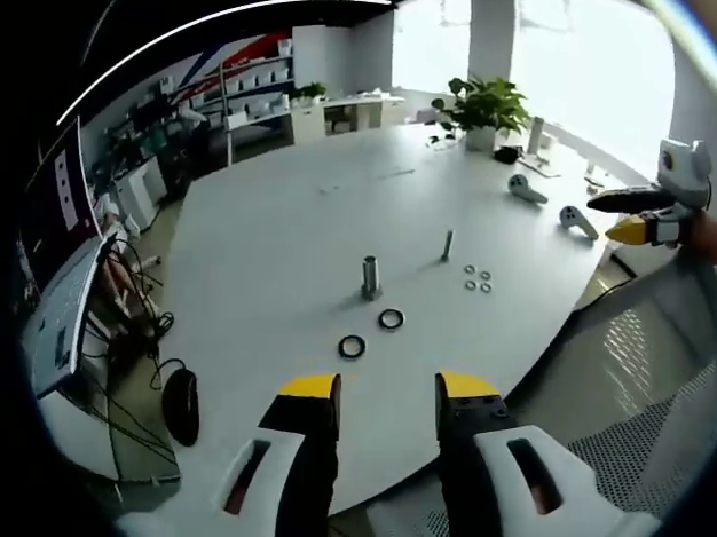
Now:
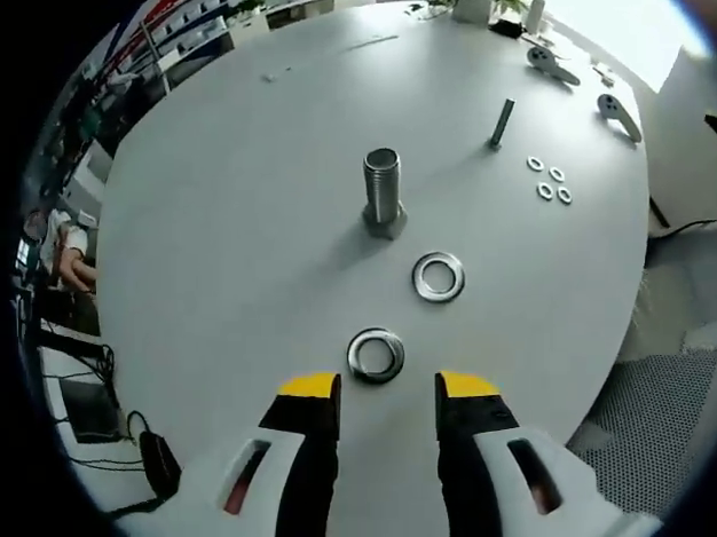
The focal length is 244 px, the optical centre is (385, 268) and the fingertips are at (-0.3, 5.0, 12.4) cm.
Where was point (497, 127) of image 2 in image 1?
[445, 248]
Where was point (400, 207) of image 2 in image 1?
[378, 285]
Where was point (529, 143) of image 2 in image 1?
[474, 254]
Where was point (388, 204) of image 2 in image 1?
[372, 282]
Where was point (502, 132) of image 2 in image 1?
[448, 251]
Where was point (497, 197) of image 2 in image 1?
[436, 286]
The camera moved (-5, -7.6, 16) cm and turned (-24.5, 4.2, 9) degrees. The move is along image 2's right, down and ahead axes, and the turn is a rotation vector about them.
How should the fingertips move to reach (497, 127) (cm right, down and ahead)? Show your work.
Match in image 1: (445, 248)
Lens distortion: too large to triangulate
Estimated depth ≈ 17.9 cm
Right of the camera ≈ 10.3 cm
Down from the camera ≈ -12.9 cm
From the fingertips = (right, down, depth) − fingertips = (10.3, -12.9, 17.9) − (-0.3, 5.0, 12.4) = (10.6, -17.9, 5.5) cm
Would the fingertips close on that exact spot? no
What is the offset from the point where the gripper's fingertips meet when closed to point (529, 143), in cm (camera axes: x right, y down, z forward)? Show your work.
Match in image 1: (474, 254)
Lens distortion: too large to triangulate
Estimated depth ≈ 20.5 cm
Right of the camera ≈ 15.6 cm
Down from the camera ≈ -13.5 cm
From the fingertips = (right, down, depth) − fingertips = (15.6, -13.5, 20.5) − (-0.3, 5.0, 12.4) = (15.9, -18.5, 8.1) cm
Would the fingertips close on that exact spot? no
